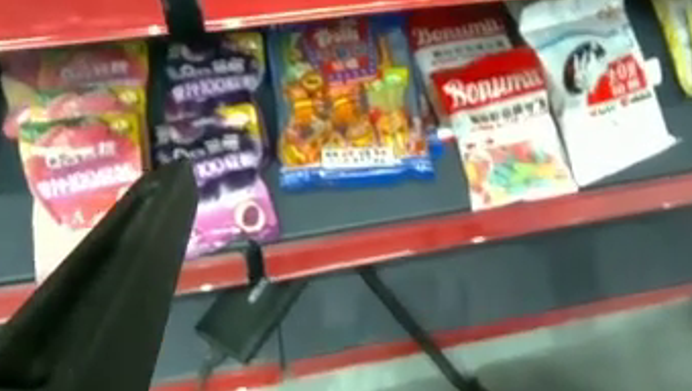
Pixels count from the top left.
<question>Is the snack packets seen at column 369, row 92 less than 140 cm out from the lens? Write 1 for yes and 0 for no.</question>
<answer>1</answer>
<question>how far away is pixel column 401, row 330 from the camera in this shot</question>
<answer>106.4 cm.</answer>
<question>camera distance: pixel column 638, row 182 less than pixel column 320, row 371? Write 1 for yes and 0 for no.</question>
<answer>1</answer>
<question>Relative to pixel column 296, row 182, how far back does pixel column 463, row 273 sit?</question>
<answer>40.0 cm.</answer>
